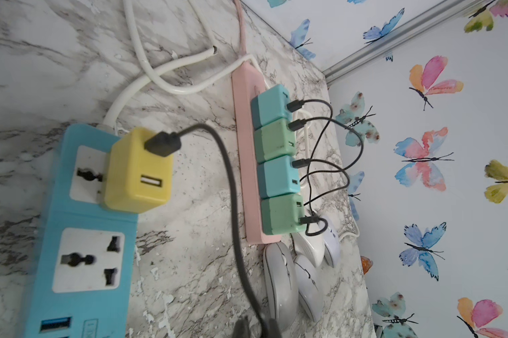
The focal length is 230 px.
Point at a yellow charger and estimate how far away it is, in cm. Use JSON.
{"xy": [136, 174], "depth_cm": 12.1}
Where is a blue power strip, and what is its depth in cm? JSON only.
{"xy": [77, 268], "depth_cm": 13.2}
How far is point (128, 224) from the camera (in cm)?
15.6
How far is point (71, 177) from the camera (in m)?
0.14
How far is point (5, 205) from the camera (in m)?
0.14
